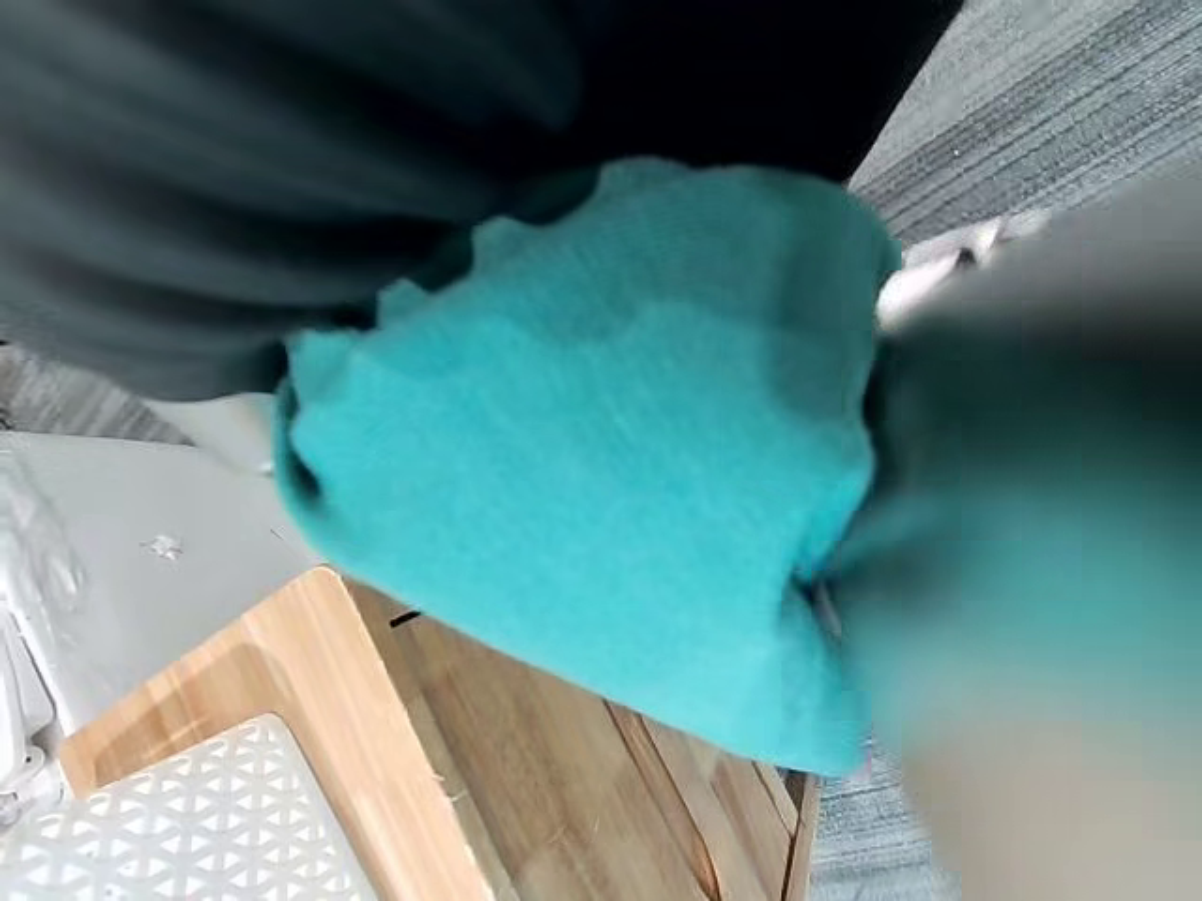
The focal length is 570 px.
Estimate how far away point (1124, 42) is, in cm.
49.2
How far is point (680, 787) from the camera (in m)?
0.477
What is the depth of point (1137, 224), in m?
0.074
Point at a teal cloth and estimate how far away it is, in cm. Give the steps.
Location: (586, 449)
Opposite edges: (279, 433), (869, 475)
Size in pixels = sqrt((869 - 279)^2 + (475 - 433)^2) = 591 px
Physical size: about 7.0 cm
Depth = focal length * physical size / size in pixels = 570 * 7.0 / 591 = 6.8 cm
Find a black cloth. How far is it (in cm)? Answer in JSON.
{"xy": [228, 169], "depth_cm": 4.6}
